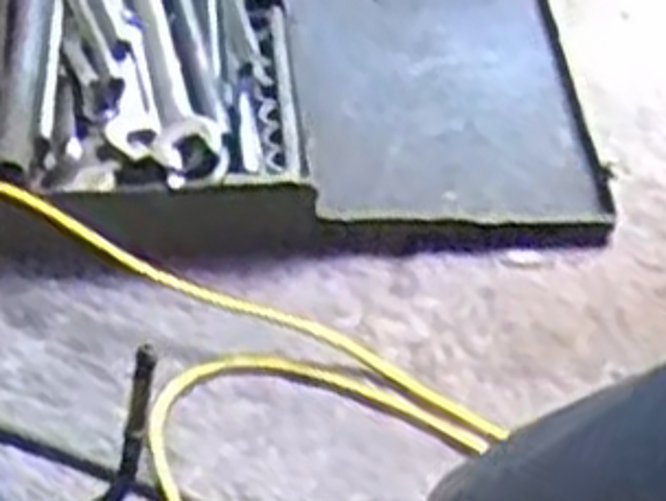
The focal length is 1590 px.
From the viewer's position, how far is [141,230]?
1.01 m

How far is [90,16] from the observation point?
3.616 ft

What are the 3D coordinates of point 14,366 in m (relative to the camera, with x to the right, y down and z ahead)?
(-0.193, 0.070, 0.954)

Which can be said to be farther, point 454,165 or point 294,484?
point 454,165

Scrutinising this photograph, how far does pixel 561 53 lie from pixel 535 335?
0.873ft

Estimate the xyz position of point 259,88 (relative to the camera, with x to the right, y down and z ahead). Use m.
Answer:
(-0.050, -0.109, 1.074)

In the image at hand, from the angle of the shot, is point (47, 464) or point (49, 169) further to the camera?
point (49, 169)

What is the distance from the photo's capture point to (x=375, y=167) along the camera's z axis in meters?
1.07

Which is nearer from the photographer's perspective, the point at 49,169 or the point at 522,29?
the point at 49,169

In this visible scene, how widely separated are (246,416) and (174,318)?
83 millimetres

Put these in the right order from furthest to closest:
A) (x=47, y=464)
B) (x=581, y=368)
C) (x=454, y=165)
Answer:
1. (x=454, y=165)
2. (x=581, y=368)
3. (x=47, y=464)

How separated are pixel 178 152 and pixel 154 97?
0.174 feet

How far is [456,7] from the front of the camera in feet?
3.92

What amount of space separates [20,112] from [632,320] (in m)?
0.42

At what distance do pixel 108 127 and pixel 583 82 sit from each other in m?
0.35

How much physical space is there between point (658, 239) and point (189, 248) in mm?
312

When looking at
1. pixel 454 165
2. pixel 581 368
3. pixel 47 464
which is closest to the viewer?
pixel 47 464

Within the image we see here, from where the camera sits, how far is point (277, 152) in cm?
104.5

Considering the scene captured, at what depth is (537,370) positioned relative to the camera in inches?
38.60

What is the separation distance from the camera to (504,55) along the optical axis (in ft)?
3.84

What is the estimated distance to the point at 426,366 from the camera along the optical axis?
967mm

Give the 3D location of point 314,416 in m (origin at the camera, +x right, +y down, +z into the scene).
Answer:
(-0.011, 0.099, 0.940)

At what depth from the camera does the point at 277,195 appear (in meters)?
1.01
